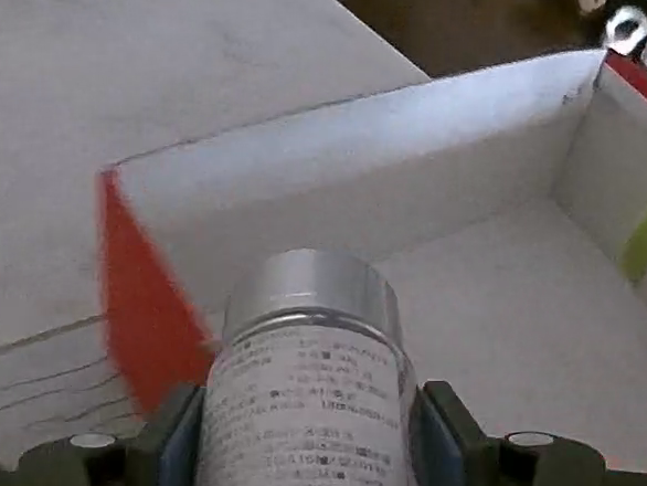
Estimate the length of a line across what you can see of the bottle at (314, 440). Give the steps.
Physical span ≈ 3.4 cm
Edge pixels: (202, 425), (414, 455)
Apparent span = √((414 - 202)² + (455 - 425)²) = 214 px
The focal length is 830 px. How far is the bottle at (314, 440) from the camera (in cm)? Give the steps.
Depth = focal length · physical span / apparent span = 830 · 3.4 / 214 = 13.2 cm
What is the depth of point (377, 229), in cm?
39.7
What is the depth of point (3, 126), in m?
0.457
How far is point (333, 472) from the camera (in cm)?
11.4
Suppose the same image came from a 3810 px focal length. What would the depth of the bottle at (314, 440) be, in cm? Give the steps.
Depth = focal length · physical span / apparent span = 3810 · 3.4 / 214 = 60.5 cm
